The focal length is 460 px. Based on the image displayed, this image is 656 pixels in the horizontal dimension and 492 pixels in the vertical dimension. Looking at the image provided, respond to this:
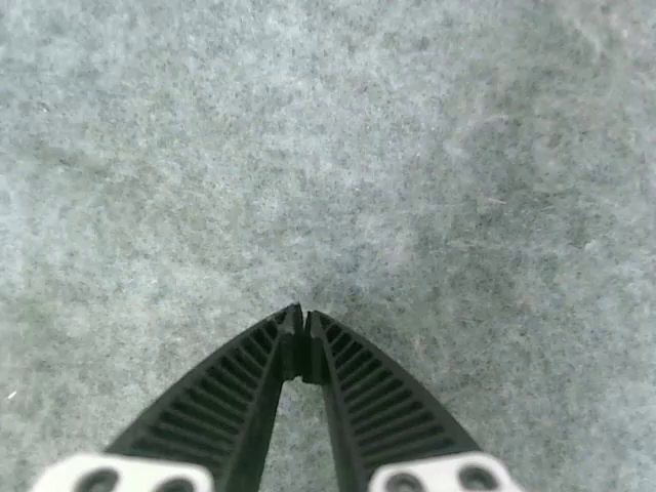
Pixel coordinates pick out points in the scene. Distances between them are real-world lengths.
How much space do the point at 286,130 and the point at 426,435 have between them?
9.3 cm

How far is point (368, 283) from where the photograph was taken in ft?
0.45

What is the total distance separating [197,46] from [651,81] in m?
0.14

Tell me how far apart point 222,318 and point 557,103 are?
0.12m

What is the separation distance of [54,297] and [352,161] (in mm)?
95

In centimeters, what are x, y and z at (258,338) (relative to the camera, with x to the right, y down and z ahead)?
(-1.6, 2.4, 11.5)

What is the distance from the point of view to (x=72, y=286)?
13.5 cm

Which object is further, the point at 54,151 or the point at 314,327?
the point at 54,151

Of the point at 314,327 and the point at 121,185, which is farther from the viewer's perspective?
the point at 121,185

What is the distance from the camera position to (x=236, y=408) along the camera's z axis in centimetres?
9.3

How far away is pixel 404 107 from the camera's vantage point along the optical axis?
0.14 metres

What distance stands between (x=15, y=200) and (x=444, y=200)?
12.6 cm

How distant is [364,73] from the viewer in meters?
0.14

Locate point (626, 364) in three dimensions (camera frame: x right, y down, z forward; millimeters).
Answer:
(87, 36, 135)

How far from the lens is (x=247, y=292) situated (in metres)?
0.14

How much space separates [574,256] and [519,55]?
6.3 centimetres

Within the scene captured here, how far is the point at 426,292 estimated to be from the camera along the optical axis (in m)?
0.14

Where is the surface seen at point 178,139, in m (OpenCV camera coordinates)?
(-0.043, -0.030, 0.140)

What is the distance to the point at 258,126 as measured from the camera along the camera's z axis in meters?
0.14

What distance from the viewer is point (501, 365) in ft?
0.44
